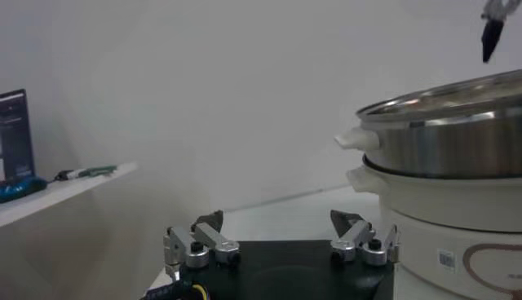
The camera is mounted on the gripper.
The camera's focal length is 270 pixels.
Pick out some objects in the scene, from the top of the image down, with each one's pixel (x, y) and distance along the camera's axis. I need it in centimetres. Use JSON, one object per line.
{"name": "white electric steamer pot", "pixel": [444, 164], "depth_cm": 26.7}
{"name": "blue computer mouse", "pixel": [10, 191], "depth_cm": 47.0}

